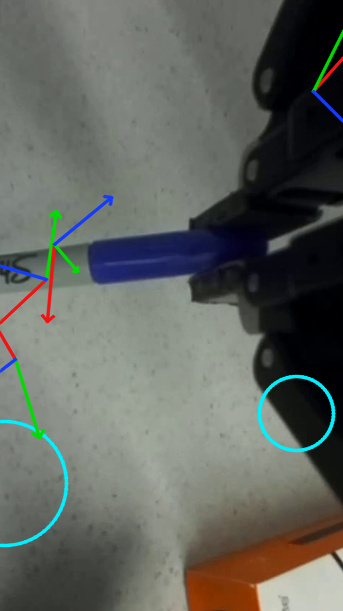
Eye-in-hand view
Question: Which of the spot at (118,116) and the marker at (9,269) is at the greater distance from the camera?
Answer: The spot at (118,116).

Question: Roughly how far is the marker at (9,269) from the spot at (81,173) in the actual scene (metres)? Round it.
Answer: Approximately 0.10 m.

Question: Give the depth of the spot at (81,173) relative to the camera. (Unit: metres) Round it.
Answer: Approximately 0.25 m.

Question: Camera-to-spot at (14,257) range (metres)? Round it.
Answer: Approximately 0.16 m.

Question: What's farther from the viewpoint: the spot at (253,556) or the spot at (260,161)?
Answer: The spot at (253,556).

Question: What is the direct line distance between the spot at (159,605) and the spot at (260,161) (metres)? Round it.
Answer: Approximately 0.18 m.

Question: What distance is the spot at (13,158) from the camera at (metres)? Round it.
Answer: Approximately 0.23 m.

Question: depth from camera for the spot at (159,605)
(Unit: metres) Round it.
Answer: Approximately 0.21 m.

